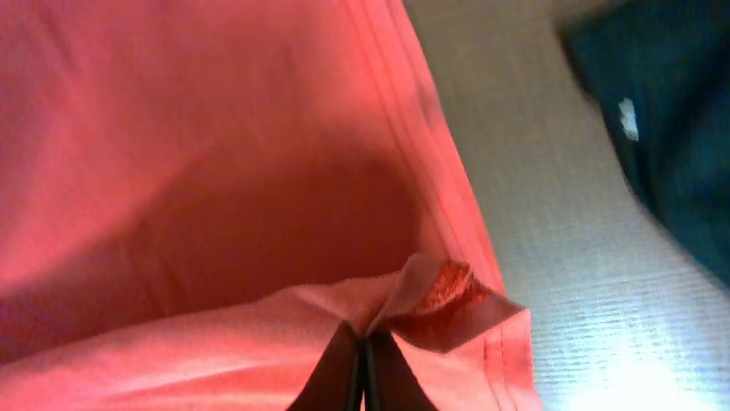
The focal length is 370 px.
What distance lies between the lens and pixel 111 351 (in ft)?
0.61

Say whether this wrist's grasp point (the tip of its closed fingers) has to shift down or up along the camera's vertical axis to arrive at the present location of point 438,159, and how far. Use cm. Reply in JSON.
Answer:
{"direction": "up", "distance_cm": 5.4}

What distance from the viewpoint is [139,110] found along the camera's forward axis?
17.6 cm

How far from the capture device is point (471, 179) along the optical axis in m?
0.16

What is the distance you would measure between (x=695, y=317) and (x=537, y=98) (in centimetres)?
11.1

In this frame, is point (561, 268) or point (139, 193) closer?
point (561, 268)

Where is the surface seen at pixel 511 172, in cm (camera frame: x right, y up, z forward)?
(6.3, 1.3, 15.6)

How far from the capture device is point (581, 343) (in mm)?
161

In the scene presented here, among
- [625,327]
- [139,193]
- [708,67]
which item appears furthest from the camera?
[139,193]

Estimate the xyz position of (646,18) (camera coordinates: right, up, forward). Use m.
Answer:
(0.102, 0.067, 0.132)

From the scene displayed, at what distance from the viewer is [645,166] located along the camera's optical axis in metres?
0.14

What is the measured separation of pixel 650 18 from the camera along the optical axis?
13.1 centimetres

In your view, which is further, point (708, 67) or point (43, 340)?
point (43, 340)

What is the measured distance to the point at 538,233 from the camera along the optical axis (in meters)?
0.16

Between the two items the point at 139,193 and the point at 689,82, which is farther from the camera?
the point at 139,193

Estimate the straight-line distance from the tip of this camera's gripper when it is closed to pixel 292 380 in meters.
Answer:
0.10

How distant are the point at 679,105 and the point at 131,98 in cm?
22.9

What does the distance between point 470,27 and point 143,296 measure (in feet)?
0.66

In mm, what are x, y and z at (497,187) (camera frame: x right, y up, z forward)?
(58, 7, 158)

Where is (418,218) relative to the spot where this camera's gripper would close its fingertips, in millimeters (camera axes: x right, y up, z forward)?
(25, 29, 66)

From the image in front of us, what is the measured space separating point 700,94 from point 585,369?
0.390ft

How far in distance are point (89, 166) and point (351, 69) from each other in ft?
0.46

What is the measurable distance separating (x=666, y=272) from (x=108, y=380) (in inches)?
10.42

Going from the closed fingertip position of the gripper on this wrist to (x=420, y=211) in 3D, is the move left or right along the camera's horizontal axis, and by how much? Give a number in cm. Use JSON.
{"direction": "right", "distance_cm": 2.6}

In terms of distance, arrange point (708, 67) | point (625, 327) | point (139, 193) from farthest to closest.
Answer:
1. point (139, 193)
2. point (625, 327)
3. point (708, 67)

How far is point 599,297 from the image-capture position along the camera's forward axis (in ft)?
0.52

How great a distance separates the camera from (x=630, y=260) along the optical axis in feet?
0.50
